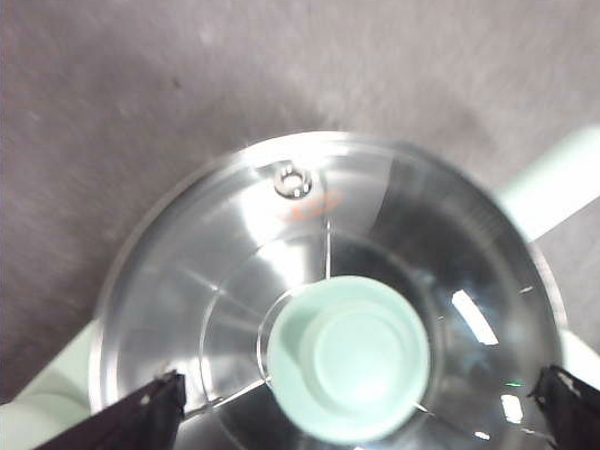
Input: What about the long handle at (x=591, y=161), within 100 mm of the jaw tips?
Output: nope
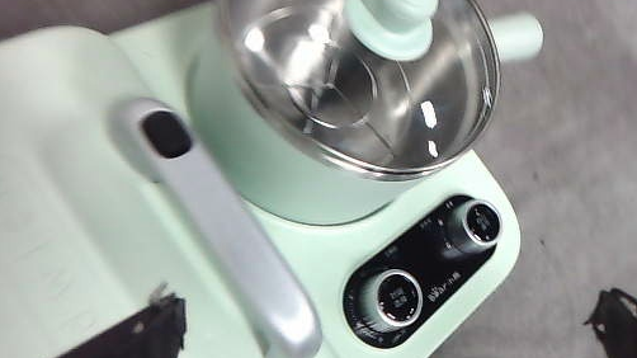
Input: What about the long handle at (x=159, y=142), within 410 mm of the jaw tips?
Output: yep
